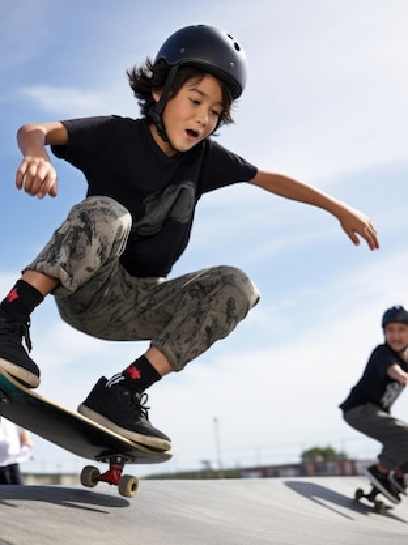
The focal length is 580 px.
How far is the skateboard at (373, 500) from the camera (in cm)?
552.0
